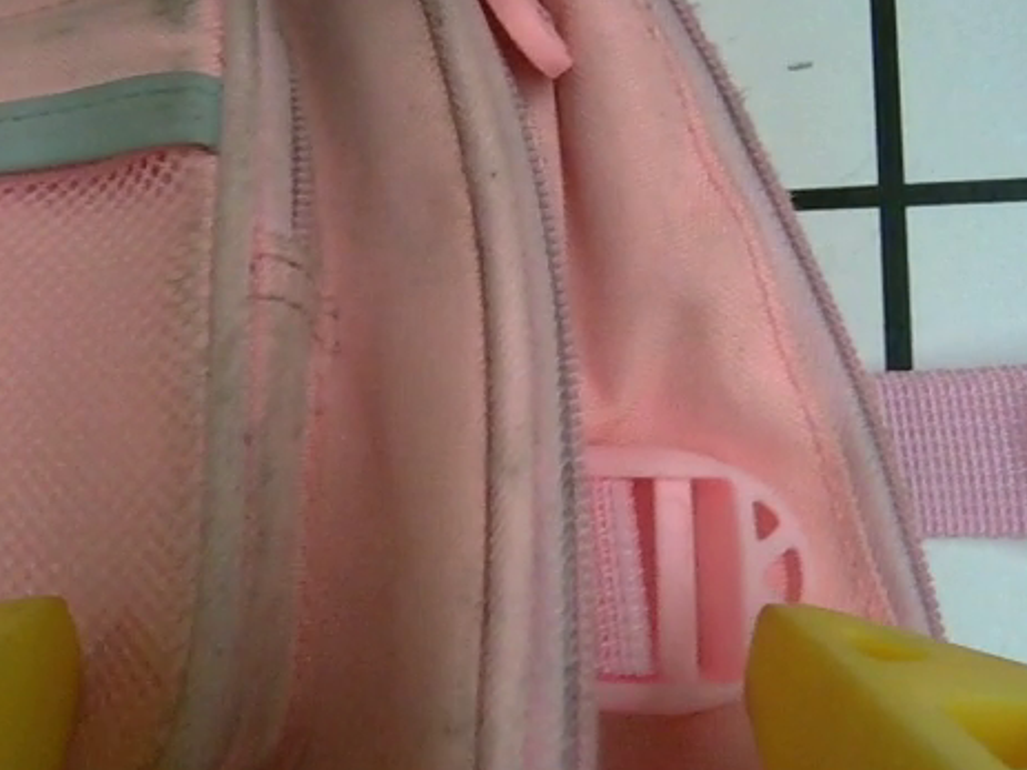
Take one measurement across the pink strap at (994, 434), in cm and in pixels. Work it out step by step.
True size ≈ 2.5 cm
Edge pixels: (994, 369), (994, 535)
Size in pixels = 535 - 369 = 166 px
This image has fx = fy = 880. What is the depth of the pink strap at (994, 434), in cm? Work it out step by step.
Distance from the camera = focal length * true size / size in pixels = 880 * 2.5 / 166 = 13.3 cm
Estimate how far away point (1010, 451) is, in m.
0.13
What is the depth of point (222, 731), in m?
0.11
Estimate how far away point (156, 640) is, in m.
0.10
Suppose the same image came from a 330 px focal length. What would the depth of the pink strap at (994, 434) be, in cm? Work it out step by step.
Distance from the camera = focal length * true size / size in pixels = 330 * 2.5 / 166 = 5.0 cm
